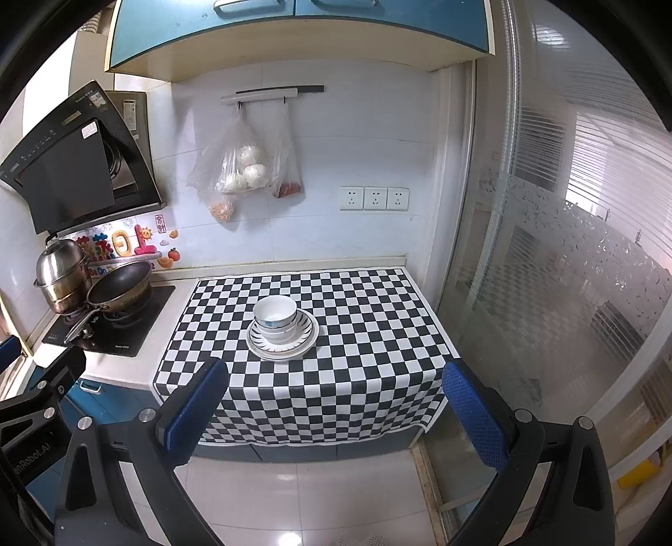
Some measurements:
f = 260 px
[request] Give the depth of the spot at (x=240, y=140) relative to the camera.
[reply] 25.0in.
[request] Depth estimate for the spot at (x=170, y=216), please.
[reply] 31.3in.
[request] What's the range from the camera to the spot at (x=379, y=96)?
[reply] 25.7in.
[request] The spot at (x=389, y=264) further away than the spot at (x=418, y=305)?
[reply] Yes.
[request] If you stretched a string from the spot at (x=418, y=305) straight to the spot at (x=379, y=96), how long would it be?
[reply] 26.9in.
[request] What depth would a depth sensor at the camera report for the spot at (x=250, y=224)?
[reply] 33.8in.
